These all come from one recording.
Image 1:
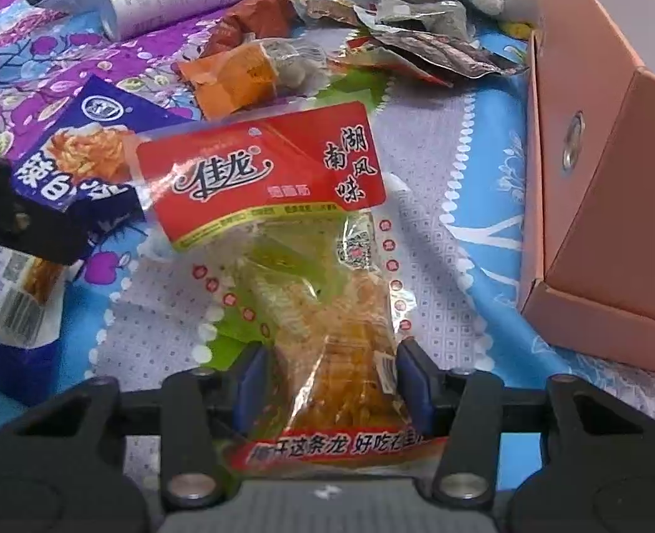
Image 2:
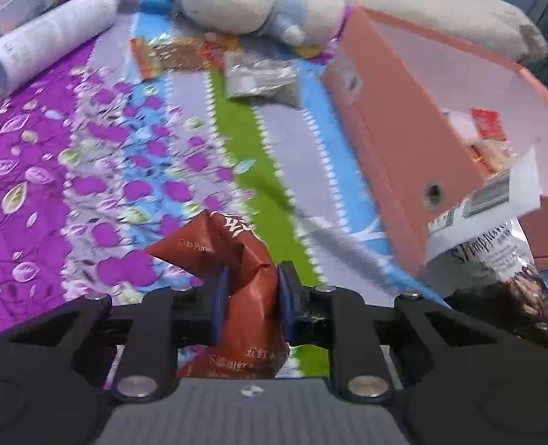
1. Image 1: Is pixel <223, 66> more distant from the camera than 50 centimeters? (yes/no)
No.
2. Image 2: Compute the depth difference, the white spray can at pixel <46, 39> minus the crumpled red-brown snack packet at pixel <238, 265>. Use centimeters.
17.3 centimeters.
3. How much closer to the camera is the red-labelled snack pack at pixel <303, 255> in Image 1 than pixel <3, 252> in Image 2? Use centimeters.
7.3 centimeters.
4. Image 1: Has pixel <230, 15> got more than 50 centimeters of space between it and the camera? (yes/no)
No.
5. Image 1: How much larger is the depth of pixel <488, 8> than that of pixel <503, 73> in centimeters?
7.5 centimeters.
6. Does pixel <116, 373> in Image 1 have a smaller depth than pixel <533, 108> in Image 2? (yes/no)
Yes.
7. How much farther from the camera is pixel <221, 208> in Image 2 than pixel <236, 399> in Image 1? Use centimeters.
21.5 centimeters.
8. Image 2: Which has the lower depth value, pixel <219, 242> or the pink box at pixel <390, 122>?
Pixel <219, 242>.
